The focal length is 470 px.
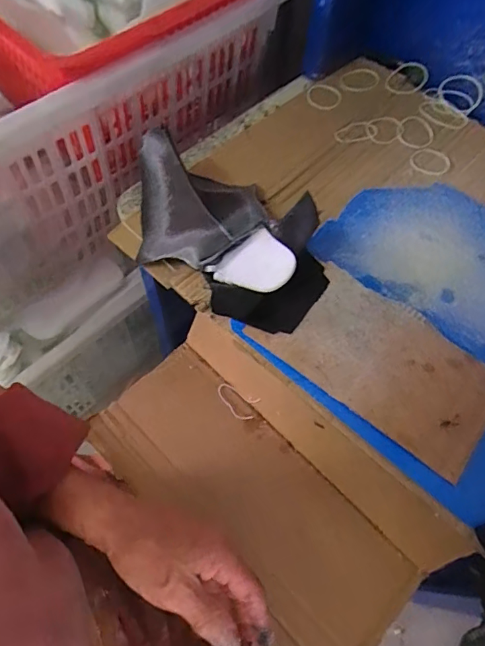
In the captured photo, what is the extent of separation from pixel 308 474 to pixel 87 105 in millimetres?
471

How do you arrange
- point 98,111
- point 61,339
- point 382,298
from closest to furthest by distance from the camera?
point 382,298, point 98,111, point 61,339

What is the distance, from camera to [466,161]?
610 millimetres

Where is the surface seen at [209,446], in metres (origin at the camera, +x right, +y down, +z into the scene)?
(-0.036, 0.134, 0.504)

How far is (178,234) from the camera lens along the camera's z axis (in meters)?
0.499

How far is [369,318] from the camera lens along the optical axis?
0.481 m

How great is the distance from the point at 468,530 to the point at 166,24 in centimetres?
61.5

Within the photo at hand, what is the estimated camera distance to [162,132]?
480 millimetres

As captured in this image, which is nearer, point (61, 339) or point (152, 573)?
point (152, 573)

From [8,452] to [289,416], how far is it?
0.890 feet

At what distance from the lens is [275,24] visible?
683mm

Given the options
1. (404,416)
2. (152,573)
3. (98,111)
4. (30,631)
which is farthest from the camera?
(98,111)

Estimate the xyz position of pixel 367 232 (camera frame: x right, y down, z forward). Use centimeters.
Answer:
(14.4, -10.4, 53.5)

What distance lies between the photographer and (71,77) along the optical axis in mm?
517

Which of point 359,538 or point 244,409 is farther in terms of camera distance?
point 244,409

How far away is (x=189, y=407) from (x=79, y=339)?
0.326m

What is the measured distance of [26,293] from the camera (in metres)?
0.762

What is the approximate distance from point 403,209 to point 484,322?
0.533 ft

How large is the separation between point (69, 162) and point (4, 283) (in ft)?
0.696

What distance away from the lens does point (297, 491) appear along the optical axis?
483 mm

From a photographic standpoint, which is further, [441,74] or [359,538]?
[441,74]

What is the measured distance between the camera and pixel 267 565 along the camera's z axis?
450 millimetres

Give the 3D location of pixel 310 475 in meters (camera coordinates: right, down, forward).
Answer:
(0.072, 0.163, 0.495)
